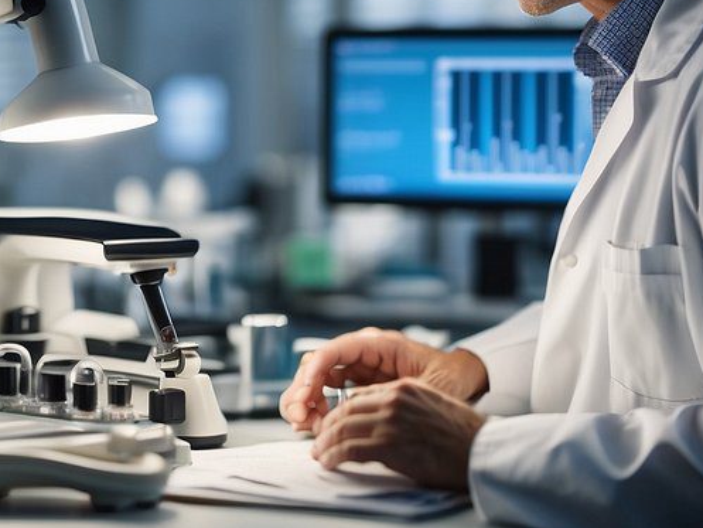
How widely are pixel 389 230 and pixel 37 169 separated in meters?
3.57

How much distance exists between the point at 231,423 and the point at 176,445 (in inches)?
18.4

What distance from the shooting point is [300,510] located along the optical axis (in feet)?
5.02

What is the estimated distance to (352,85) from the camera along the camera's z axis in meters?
4.26

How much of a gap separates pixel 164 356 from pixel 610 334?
0.45 meters

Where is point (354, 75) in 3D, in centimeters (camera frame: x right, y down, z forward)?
(1, -45, 427)

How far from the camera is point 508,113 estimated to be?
4055 mm

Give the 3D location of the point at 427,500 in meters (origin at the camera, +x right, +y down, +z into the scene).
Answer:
(0.06, 0.20, 1.54)

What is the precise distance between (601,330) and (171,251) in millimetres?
455

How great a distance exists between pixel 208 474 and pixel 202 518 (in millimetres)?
142

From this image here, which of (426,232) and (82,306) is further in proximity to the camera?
(426,232)

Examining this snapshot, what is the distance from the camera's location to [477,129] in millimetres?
4146

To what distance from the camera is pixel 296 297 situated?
197 inches

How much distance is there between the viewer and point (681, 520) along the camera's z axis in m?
1.45

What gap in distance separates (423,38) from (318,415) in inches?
92.5

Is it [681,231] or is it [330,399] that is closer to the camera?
[681,231]

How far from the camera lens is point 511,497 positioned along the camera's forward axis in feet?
4.82

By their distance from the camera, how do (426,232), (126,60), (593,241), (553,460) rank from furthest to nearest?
1. (126,60)
2. (426,232)
3. (593,241)
4. (553,460)

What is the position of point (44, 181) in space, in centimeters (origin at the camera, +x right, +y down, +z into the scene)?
(-157, -42, 902)

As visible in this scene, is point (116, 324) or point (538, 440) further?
point (116, 324)

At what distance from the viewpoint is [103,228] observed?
195cm

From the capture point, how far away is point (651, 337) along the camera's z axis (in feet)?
5.36

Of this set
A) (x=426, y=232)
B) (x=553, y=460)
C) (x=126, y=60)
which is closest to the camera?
(x=553, y=460)
